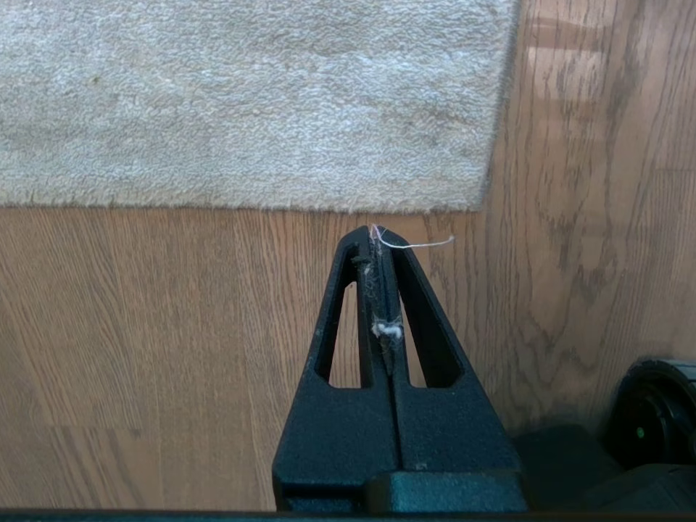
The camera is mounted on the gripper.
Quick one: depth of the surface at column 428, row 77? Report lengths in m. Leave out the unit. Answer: 0.387
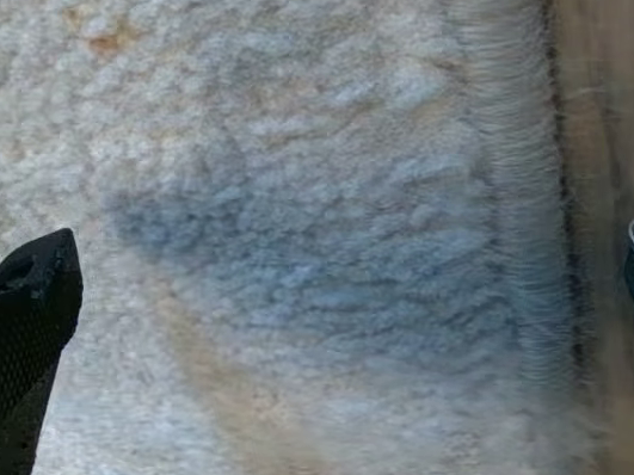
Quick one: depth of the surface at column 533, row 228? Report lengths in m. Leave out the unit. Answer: 0.131
